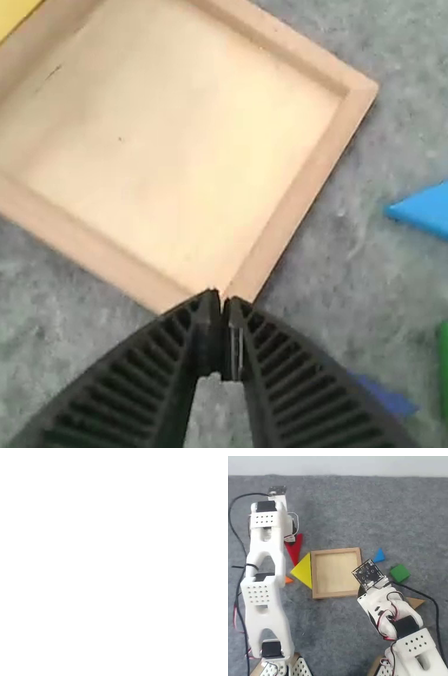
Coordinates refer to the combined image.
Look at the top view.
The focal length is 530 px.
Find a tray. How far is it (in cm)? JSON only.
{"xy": [358, 94], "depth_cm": 21.1}
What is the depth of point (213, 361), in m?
0.118
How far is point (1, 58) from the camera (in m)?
0.188
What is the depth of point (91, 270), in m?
0.171
